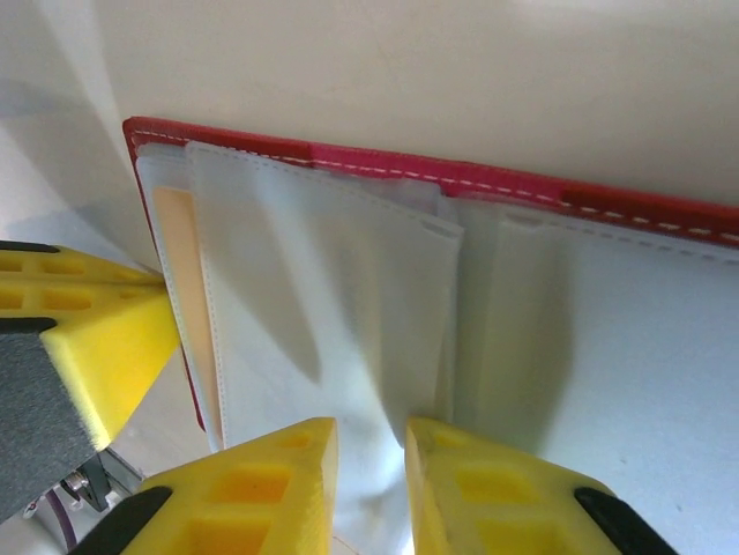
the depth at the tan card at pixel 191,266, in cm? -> It's roughly 11.4 cm from the lens.
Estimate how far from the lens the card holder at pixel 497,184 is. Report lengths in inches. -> Maybe 2.6 in.
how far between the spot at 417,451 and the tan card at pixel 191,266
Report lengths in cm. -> The distance is about 7.2 cm.
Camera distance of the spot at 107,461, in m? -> Its depth is about 0.264 m.
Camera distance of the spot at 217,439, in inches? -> The spot at 217,439 sits about 5.7 in away.
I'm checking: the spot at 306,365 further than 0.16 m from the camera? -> no
